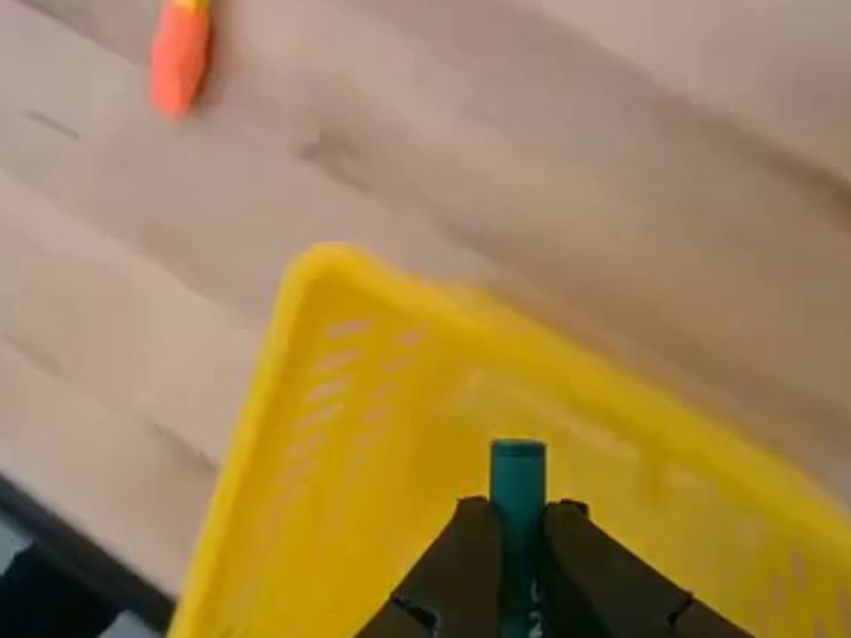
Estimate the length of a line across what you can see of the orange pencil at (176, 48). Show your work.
Actual size ≈ 1.3 cm
Edge pixels: (154, 46), (210, 51)
Size in pixels = √((210 − 154)² + (51 − 46)²) = 56 px
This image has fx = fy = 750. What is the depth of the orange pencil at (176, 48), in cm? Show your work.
Distance from the camera = focal length × actual size / size in pixels = 750 × 1.3 / 56 = 17.4 cm
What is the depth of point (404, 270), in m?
0.18
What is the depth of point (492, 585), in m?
0.08
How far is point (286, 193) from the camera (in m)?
0.18
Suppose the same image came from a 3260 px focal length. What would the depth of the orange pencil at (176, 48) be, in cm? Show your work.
Distance from the camera = focal length × actual size / size in pixels = 3260 × 1.3 / 56 = 75.7 cm
